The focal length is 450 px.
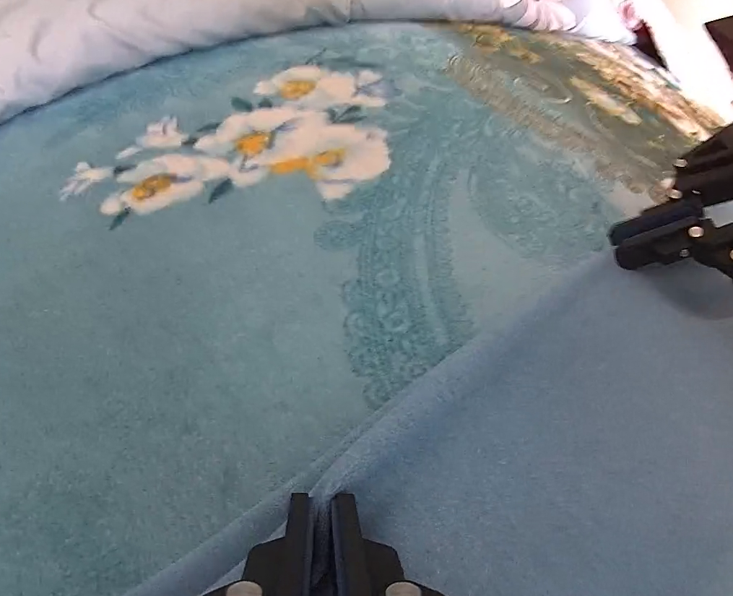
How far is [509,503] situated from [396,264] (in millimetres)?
116

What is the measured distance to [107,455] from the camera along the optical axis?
133 mm

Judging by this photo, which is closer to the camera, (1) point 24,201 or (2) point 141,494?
(2) point 141,494

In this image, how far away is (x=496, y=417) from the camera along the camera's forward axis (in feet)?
0.529

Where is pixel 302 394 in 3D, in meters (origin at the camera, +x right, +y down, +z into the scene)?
(-0.024, 0.036, 0.161)

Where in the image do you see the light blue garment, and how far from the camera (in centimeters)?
[561,494], 14.6 centimeters

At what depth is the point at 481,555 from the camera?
12.8 cm

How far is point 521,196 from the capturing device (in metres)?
0.259

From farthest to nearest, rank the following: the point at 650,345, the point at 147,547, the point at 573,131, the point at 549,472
the point at 573,131 → the point at 650,345 → the point at 549,472 → the point at 147,547

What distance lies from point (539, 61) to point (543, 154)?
235 millimetres

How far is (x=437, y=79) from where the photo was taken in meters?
0.341

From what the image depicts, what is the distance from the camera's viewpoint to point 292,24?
14.14 inches

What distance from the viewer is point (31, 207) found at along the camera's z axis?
0.202 meters

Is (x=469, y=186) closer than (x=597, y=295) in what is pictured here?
No

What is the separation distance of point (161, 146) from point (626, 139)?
398 millimetres

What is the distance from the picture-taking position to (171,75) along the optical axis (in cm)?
30.1

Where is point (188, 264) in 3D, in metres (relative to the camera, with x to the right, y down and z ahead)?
(-0.080, -0.018, 0.192)

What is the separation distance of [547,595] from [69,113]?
405 millimetres
